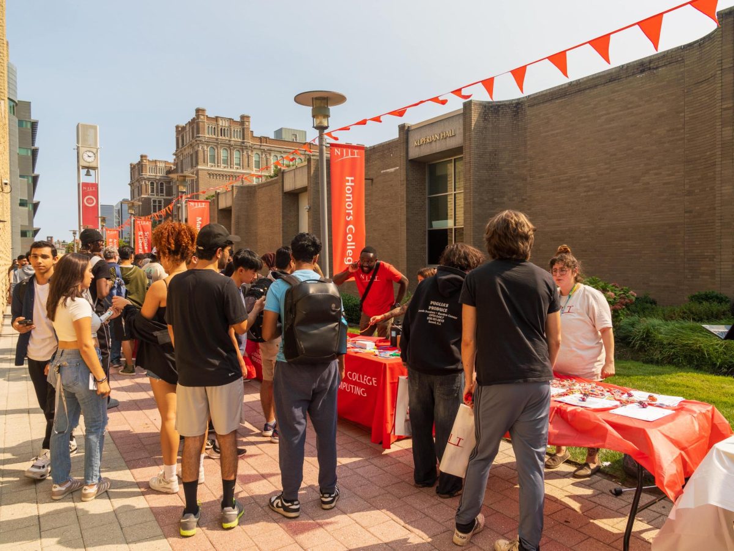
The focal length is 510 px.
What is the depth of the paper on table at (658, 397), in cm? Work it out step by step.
Opposite edges: (631, 391), (684, 400)
Actual size ~ 37.2 cm
Apparent size = sqrt((684 - 631)**2 + (400 - 391)**2) = 54 px
Distance from the camera = focal length * actual size / apparent size = 510 * 37.2 / 54 = 351.3 cm
